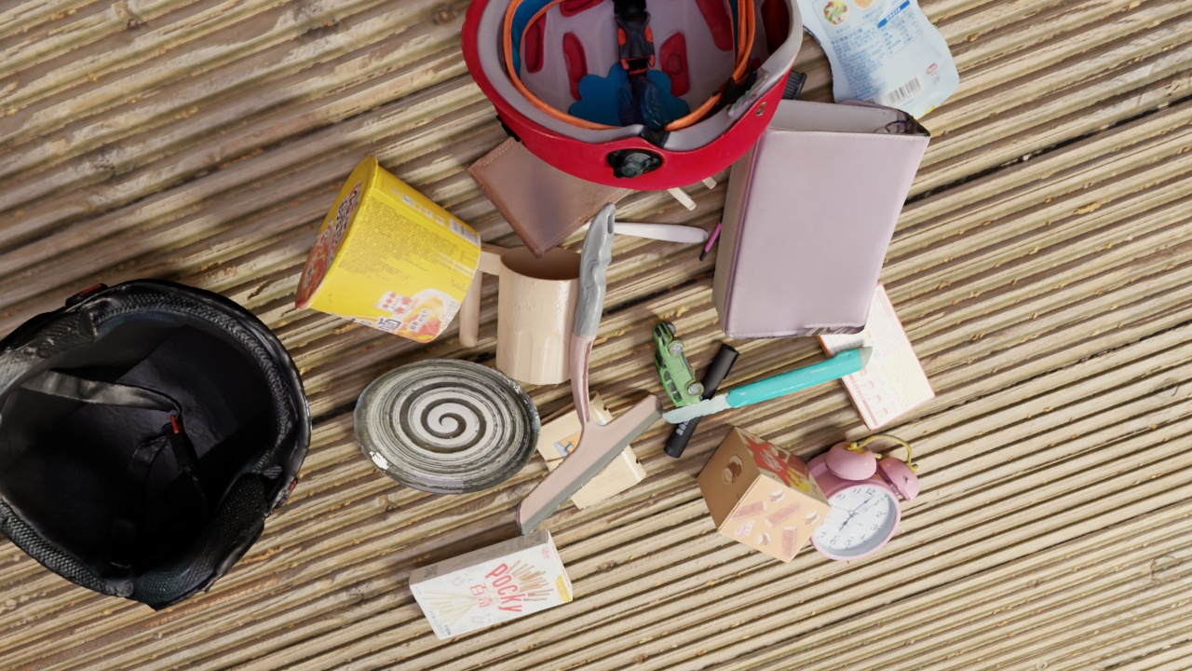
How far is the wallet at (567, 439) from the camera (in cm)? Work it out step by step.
Endpoints: (563, 414), (612, 496)
Real size ≈ 9.9 cm
Size in pixels = √((612 − 563)² + (496 − 414)²) = 96 px
Focal length ≈ 850 px
Distance = focal length × real size ÷ size in pixels = 850 × 9.9 ÷ 96 = 87.7 cm
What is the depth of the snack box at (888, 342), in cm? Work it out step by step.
Endpoints: (874, 290), (933, 397)
Real size ≈ 12.5 cm
Size in pixels = √((933 − 874)² + (397 − 290)²) = 122 px
Distance = focal length × real size ÷ size in pixels = 850 × 12.5 ÷ 122 = 87.1 cm
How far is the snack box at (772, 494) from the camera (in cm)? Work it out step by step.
Endpoints: (704, 466), (820, 524)
Real size ≈ 13.5 cm
Size in pixels = √((820 − 704)² + (524 − 466)²) = 130 px
Distance = focal length × real size ÷ size in pixels = 850 × 13.5 ÷ 130 = 88.3 cm
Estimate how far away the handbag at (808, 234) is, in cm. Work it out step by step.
Endpoints: (849, 101), (767, 337)
Real size ≈ 21.8 cm
Size in pixels = √((849 − 767)² + (337 − 101)²) = 250 px
Distance = focal length × real size ÷ size in pixels = 850 × 21.8 ÷ 250 = 74.1 cm
